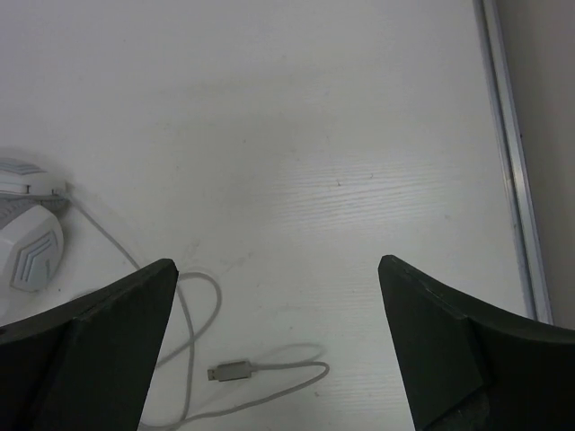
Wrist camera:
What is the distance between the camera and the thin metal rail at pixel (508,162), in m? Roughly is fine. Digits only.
0.39

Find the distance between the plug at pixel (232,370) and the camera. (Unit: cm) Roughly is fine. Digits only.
39

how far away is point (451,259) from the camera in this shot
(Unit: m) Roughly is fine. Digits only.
0.38

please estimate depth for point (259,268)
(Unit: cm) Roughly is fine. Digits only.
40

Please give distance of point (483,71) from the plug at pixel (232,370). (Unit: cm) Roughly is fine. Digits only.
44

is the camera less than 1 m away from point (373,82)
yes

